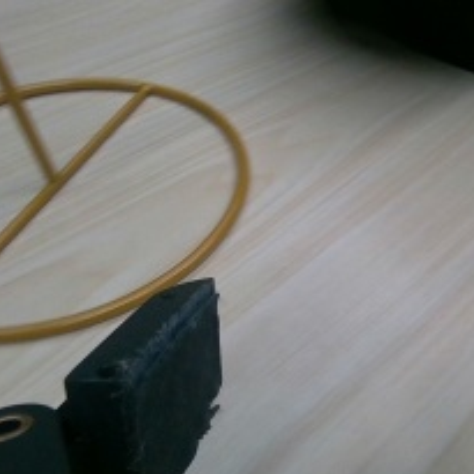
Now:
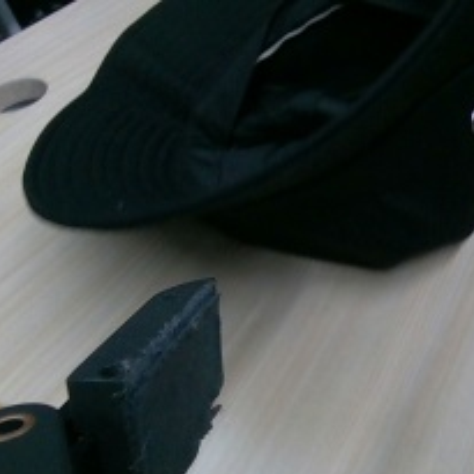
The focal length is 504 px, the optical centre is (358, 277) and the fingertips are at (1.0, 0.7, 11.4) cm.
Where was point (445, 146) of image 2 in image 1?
out of view
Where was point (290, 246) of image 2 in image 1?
[458, 57]
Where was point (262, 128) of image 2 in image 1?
out of view
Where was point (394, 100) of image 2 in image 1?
out of view
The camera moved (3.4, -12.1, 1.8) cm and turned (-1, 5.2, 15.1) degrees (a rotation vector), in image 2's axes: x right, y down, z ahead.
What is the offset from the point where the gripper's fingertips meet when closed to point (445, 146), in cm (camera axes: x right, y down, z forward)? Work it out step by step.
Match in image 1: out of view, so can't triangulate
Estimated depth ≈ 22.3 cm
Right of the camera = (x - centre x) · depth / focal length = (445 - 358) · 22.3 / 504 = 3.8 cm
Down from the camera = (y - centre y) · depth / focal length = (146 - 277) · 22.3 / 504 = -5.8 cm
Offset = (right, down, depth) - fingertips = (3.8, -5.8, 22.3) - (1.0, 0.7, 11.4) = (2.8, -6.5, 10.9) cm
Between the fingers? no
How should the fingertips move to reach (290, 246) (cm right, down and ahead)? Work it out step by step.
Match in image 1: (458, 57)
Lens distortion: small
Without the rotation = (458, 57) rotated by (1, -5.2, -15.1) degrees = (351, 36)
Shift in y = 36 - 246 = -210 px
Pixels from centre = 36 - 277 = -241 px
Depth = (focal length · move down - pixels from centre · move ahead) / shift = (504 · (-12.1) - (-241) · 1.8) / (-210) = (-6098.4 - (-433.8)) / (-210) = -5664.6 / (-210) = 27.0 cm
Right of the camera = (x - centre x) · depth / focal length = (290 - 358) · 27.0 / 504 = -3.6 cm
Down from the camera = (y - centre y) · depth / focal length = (246 - 277) · 27.0 / 504 = -1.7 cm
Offset = (right, down, depth) - fingertips = (-3.6, -1.7, 27.0) - (1.0, 0.7, 11.4) = (-4.6, -2.4, 15.6) cm
Between the fingers? no
